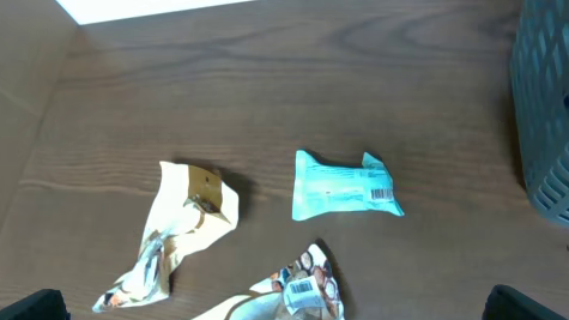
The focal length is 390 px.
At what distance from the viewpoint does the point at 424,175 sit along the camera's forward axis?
0.470 meters

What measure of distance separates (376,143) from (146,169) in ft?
1.091

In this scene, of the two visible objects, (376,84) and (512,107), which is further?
(376,84)

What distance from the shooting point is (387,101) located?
523 millimetres

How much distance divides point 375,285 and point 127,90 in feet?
1.647

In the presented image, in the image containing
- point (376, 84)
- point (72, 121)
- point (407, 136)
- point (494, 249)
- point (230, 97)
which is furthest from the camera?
point (72, 121)

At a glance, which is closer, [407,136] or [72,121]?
[407,136]

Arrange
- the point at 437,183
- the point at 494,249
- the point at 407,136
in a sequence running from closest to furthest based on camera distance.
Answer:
the point at 494,249
the point at 437,183
the point at 407,136

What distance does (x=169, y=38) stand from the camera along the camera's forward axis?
0.678 m

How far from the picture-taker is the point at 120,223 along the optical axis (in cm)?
54.4

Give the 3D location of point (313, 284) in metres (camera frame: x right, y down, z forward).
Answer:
(0.031, 0.140, 0.436)

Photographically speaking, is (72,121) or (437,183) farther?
(72,121)

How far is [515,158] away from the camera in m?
0.455

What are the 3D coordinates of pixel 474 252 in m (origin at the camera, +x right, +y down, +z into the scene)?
(0.200, 0.098, 0.423)

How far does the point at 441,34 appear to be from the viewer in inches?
21.51

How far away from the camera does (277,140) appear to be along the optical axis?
0.538m

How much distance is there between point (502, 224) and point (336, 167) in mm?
184

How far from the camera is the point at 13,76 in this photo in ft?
2.043

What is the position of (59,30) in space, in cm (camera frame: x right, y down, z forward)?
(-43.1, -24.8, 71.5)

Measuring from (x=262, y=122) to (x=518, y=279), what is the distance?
0.351 m

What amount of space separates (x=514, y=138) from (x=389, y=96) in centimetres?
15.0

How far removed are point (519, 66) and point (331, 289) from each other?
310mm

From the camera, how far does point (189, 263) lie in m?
0.493
